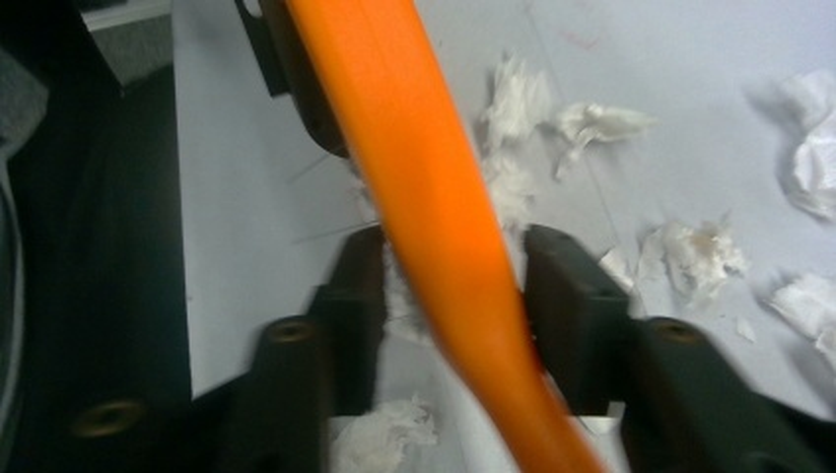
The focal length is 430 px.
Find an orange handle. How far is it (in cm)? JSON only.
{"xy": [363, 36], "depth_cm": 7.9}
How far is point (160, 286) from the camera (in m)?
0.26
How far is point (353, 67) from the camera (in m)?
0.08
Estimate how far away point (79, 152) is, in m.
0.29
